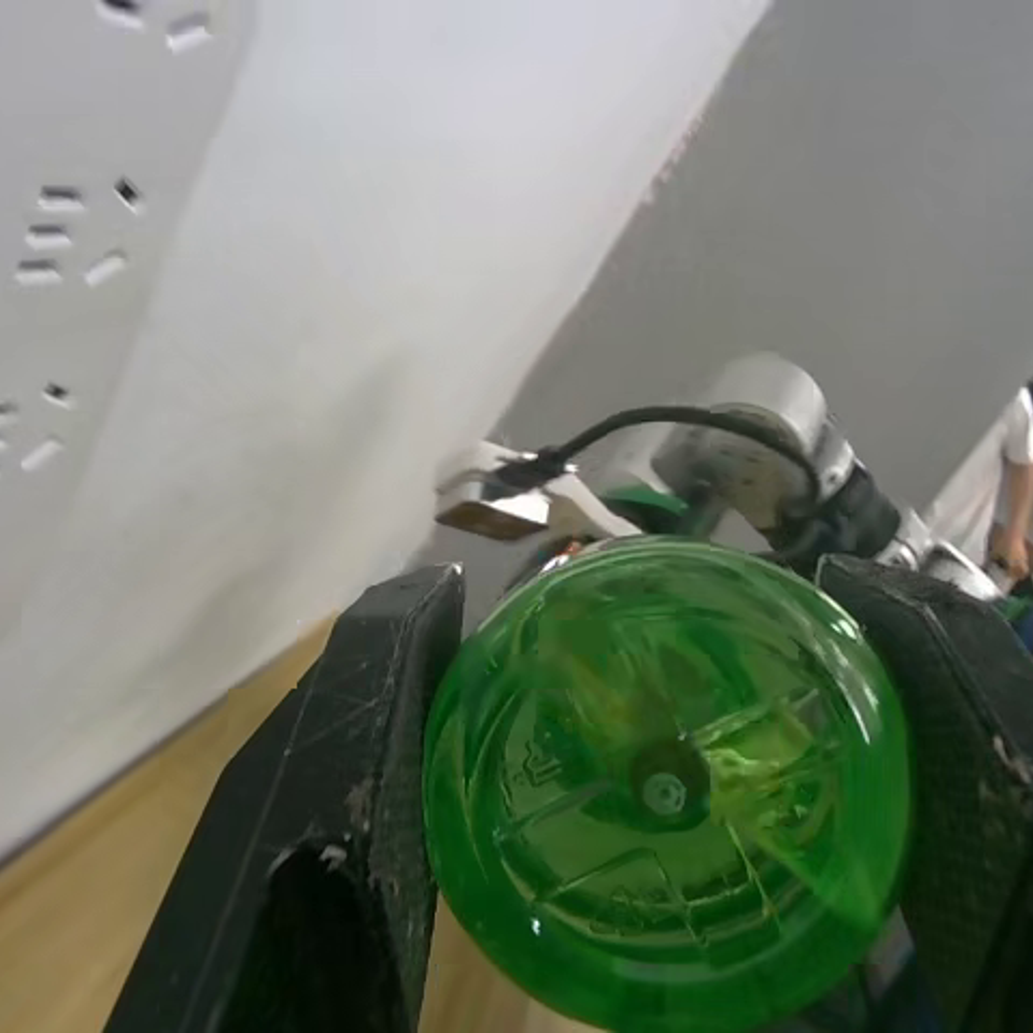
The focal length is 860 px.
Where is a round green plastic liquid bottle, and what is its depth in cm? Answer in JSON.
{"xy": [670, 795], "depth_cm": 7.7}
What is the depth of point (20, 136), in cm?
11.8
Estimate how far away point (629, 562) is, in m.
0.08
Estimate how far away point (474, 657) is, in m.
0.08
